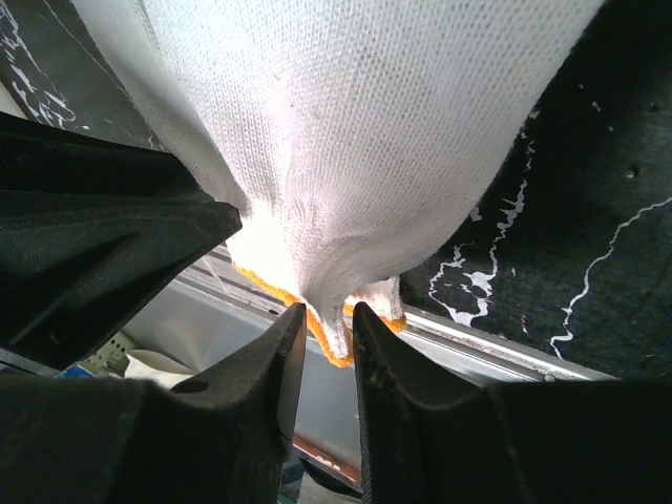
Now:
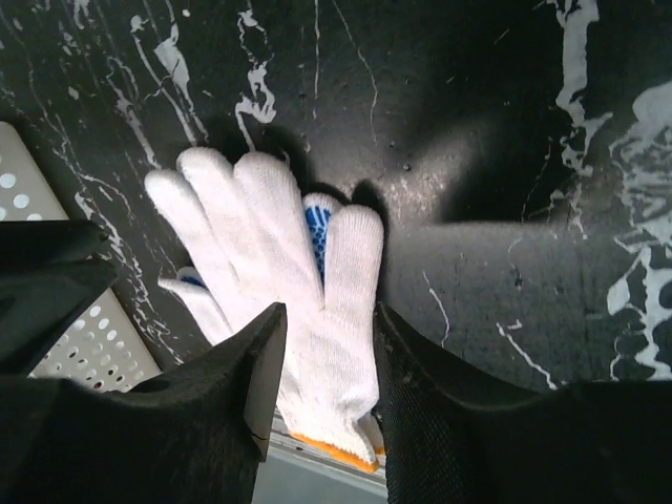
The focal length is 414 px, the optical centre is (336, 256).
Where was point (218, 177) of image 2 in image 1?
out of view
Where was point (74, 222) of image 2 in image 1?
moved
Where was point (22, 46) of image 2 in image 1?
out of view
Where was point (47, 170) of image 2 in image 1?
out of view
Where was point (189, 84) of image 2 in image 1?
out of view
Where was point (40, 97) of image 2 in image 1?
out of view
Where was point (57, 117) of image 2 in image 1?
out of view
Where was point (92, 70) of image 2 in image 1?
out of view
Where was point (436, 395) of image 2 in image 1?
on the gripper
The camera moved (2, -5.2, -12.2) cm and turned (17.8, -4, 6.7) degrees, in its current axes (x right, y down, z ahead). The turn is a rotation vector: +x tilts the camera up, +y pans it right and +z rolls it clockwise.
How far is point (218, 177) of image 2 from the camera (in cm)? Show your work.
Same point in image 1: out of view, so can't triangulate
Depth ≈ 17.7 cm
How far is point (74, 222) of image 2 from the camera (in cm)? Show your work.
Same point in image 1: it moved, so can't triangulate
Depth ≈ 19.2 cm
